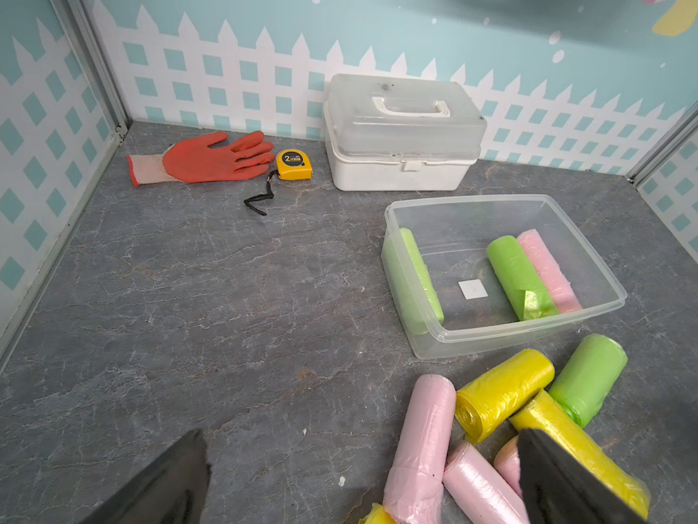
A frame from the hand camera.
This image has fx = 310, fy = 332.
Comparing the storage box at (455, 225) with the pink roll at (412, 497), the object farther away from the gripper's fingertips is the storage box.
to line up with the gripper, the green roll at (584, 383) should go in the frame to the left.
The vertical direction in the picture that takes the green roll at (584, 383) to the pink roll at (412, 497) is down.
